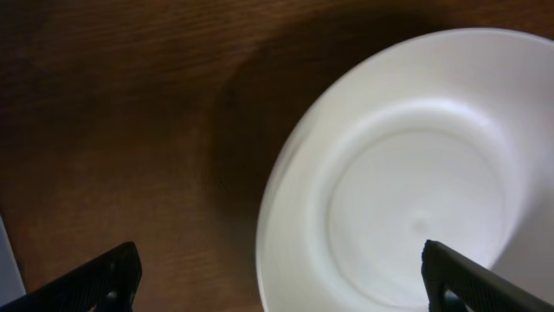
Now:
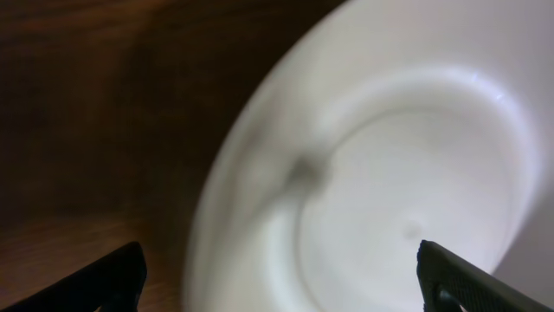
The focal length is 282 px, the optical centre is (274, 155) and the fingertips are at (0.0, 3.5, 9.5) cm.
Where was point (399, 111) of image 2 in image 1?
[402, 131]
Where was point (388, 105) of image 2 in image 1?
[393, 127]
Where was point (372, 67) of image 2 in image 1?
[381, 100]
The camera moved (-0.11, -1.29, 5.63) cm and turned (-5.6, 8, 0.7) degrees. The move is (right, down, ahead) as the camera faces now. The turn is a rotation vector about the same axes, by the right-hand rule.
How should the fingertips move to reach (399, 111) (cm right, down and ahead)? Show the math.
Same point in image 1: (402, 131)
Lens distortion: small
Without the rotation = (402, 131) rotated by (5.6, -8, -0.7) degrees = (358, 104)
Shift in x = 358 - 399 = -41 px
Pixels from centre = 358 - 274 = 84 px
Depth = (focal length * move right - pixels from centre * move ahead) / shift = (282 * (-0.11) - 84 * 5.63) / (-41) = (-31.02 - 472.92) / (-41) = -503.94 / (-41) = 12.3 cm
Right of the camera = (x - centre x) * depth / focal length = (399 - 274) * 12.3 / 282 = 5.5 cm
Down from the camera = (y - centre y) * depth / focal length = (111 - 155) * 12.3 / 282 = -1.9 cm
Offset = (right, down, depth) - fingertips = (5.5, -1.9, 12.3) - (0.0, 3.5, 9.5) = (5.5, -5.4, 2.8) cm
Between the fingers? no
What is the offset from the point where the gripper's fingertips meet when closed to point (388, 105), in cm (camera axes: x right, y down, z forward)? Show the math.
Same point in image 1: (393, 127)
Lens distortion: small
Without the rotation = (393, 127) rotated by (5.6, -8, -0.7) degrees = (350, 100)
Shift in x = 350 - 388 = -38 px
Pixels from centre = 350 - 274 = 76 px
Depth = (focal length * move right - pixels from centre * move ahead) / shift = (282 * (-0.11) - 76 * 5.63) / (-38) = (-31.02 - 427.88) / (-38) = -458.9 / (-38) = 12.1 cm
Right of the camera = (x - centre x) * depth / focal length = (388 - 274) * 12.1 / 282 = 4.9 cm
Down from the camera = (y - centre y) * depth / focal length = (105 - 155) * 12.1 / 282 = -2.1 cm
Offset = (right, down, depth) - fingertips = (4.9, -2.1, 12.1) - (0.0, 3.5, 9.5) = (4.9, -5.6, 2.6) cm
Between the fingers? no
